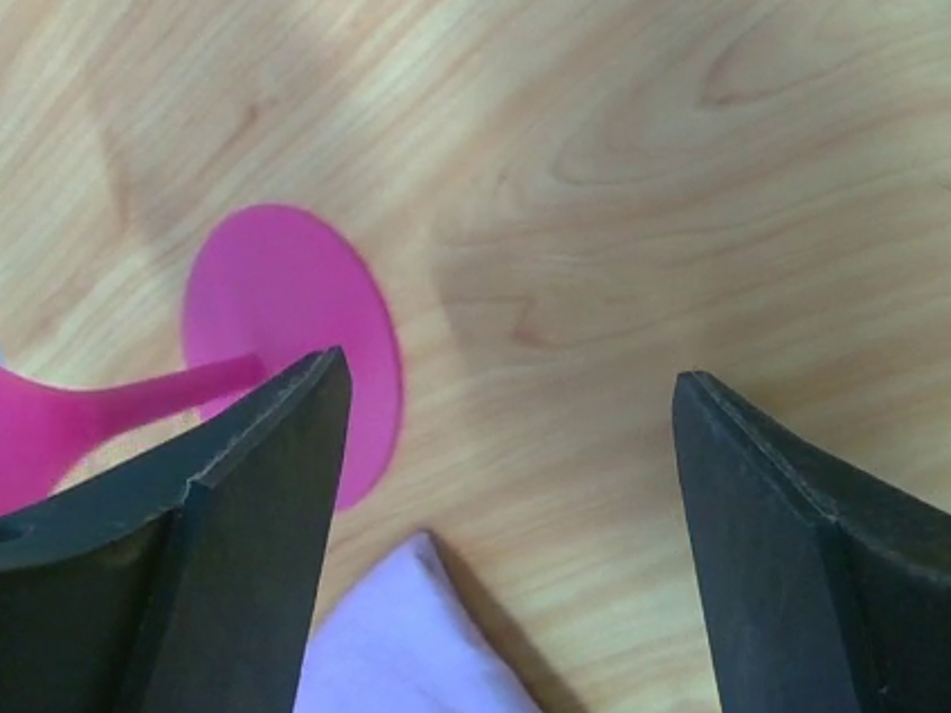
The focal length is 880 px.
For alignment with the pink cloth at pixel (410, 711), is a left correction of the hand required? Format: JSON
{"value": true}
